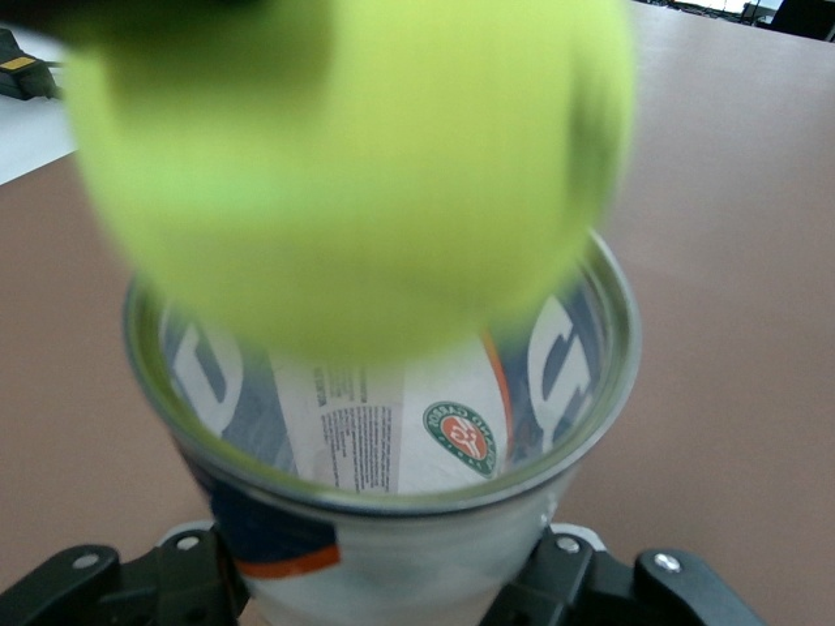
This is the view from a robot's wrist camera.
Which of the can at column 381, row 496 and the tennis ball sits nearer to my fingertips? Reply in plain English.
The can is the nearer one.
